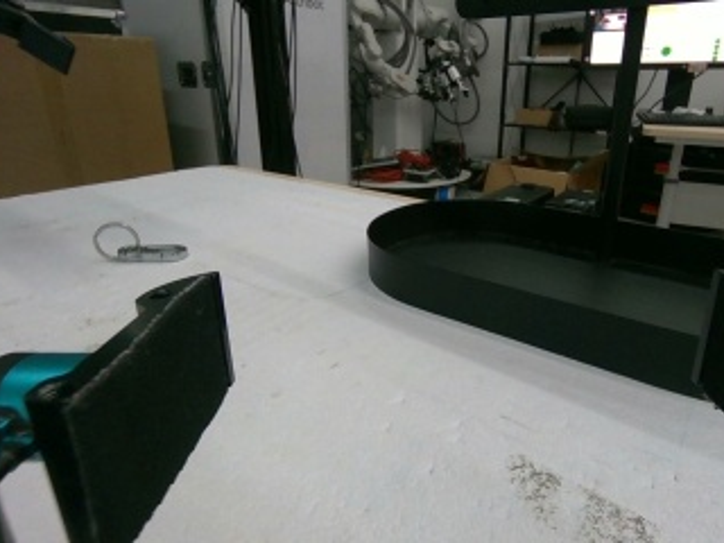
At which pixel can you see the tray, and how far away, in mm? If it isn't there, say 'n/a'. (562, 281), 323 millimetres
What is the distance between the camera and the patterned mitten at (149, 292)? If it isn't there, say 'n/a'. n/a
